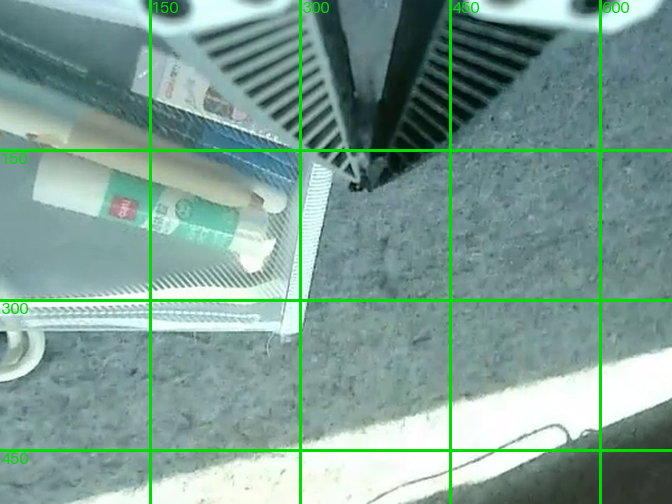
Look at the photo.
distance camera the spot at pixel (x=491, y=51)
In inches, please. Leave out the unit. 3.4
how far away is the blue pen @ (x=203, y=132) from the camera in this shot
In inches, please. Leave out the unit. 8.3
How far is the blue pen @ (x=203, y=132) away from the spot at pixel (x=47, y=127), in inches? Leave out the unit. 2.1
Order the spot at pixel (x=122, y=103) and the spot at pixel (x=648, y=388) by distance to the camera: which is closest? spot at pixel (x=122, y=103)
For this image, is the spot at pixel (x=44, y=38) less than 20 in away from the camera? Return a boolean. True
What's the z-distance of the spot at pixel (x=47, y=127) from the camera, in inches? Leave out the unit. 7.0
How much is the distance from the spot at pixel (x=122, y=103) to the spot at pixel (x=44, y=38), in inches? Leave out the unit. 1.2
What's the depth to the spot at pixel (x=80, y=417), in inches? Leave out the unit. 9.9
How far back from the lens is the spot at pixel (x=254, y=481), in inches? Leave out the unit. 11.8
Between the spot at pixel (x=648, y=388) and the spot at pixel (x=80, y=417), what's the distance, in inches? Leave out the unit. 13.6
